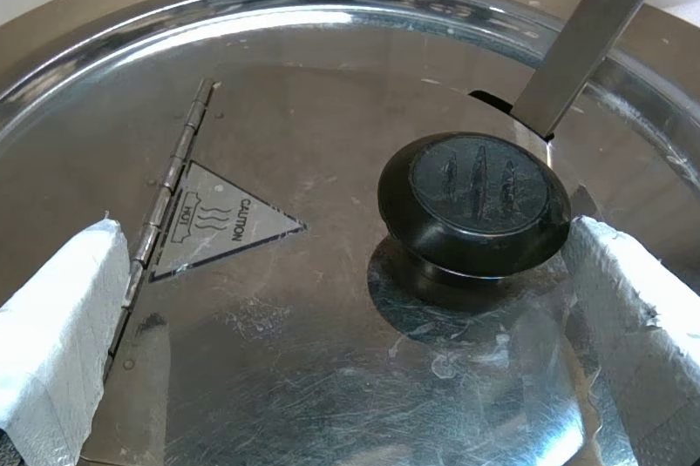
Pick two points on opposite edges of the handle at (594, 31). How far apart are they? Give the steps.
Real size ~ 1.5 cm
Edge pixels: (571, 16), (613, 45)
Size in the image = sqrt((613 - 571)**2 + (45 - 16)**2) = 51 px
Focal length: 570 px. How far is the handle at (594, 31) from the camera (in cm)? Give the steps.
Depth = focal length * real size / size in the image = 570 * 1.5 / 51 = 16.8 cm
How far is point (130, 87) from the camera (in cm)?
19.2
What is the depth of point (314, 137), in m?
0.174
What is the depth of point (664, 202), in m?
0.157
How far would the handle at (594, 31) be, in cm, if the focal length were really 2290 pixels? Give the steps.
Depth = focal length * real size / size in the image = 2290 * 1.5 / 51 = 67.4 cm
